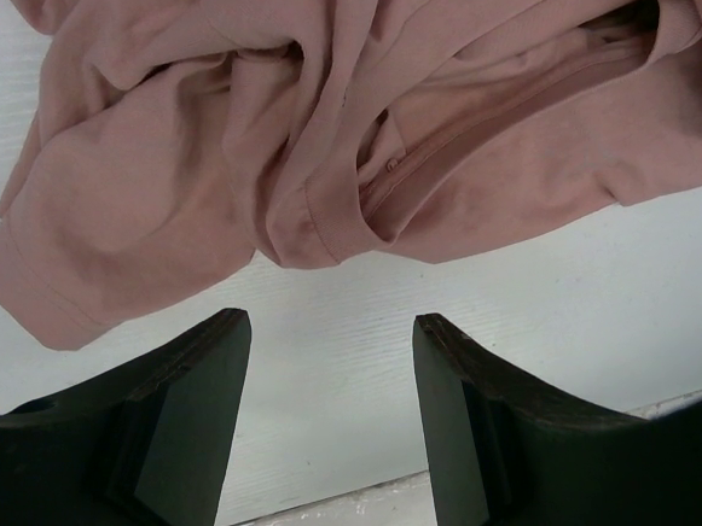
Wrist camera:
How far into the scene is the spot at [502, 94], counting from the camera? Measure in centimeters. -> 23.5 cm.
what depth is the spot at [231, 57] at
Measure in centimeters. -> 16.0 cm.
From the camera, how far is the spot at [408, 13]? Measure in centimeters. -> 18.0 cm.
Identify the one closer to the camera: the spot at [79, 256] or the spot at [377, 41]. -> The spot at [377, 41].
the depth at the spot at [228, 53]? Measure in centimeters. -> 15.9 cm.
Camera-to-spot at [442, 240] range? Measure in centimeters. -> 25.7 cm.
